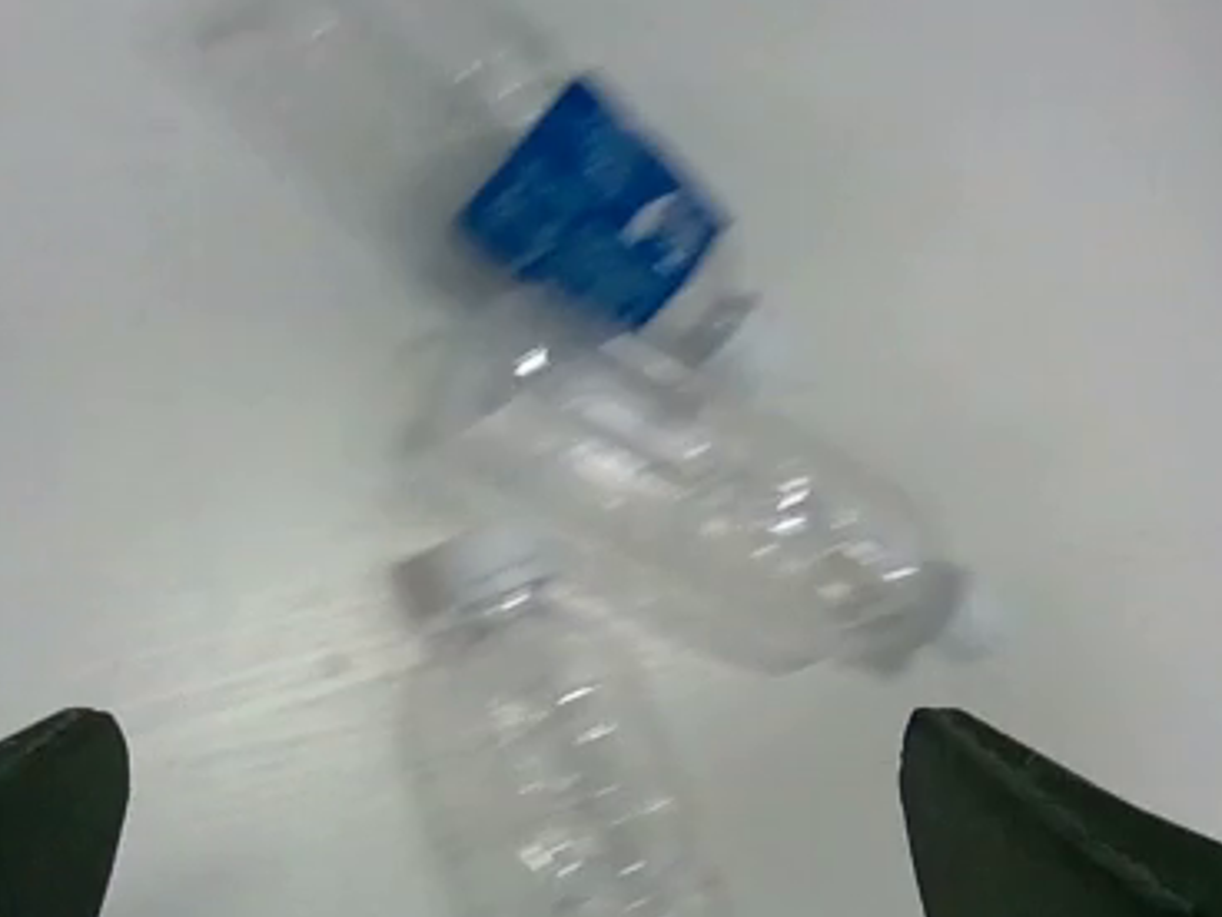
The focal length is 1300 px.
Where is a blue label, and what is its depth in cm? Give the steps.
Location: (592, 217)
Opposite edges: (514, 147), (677, 289)
Size in the image = √((677 − 514)² + (289 − 147)²) = 216 px
True size ≈ 6.6 cm
Distance from the camera = focal length × true size ÷ size in the image = 1300 × 6.6 ÷ 216 = 39.7 cm
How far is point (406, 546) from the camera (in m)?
0.42
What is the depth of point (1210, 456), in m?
0.57
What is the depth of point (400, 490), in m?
0.42
